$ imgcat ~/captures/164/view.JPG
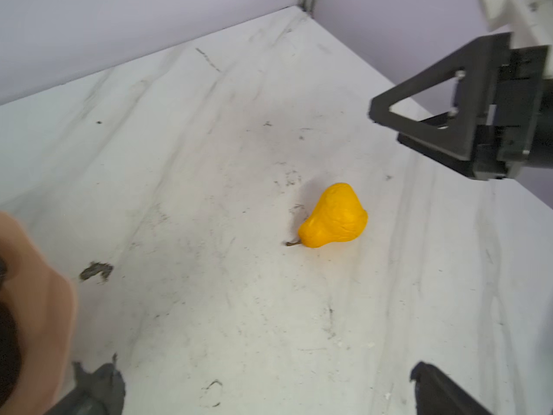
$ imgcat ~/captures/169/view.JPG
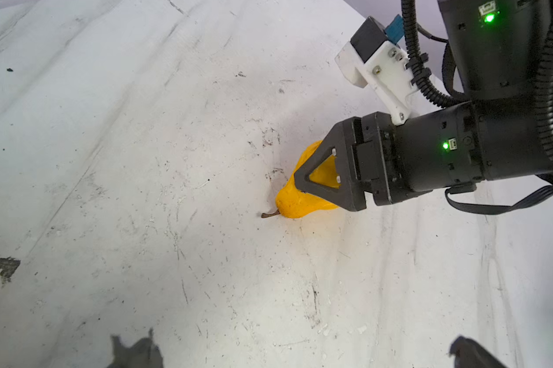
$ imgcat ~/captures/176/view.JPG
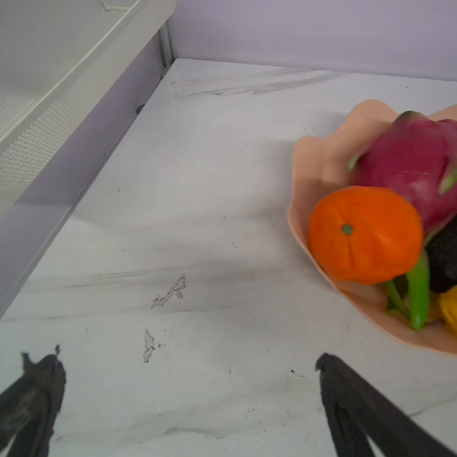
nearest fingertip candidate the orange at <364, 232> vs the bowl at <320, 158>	The orange
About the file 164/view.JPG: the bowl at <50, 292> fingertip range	0.26m
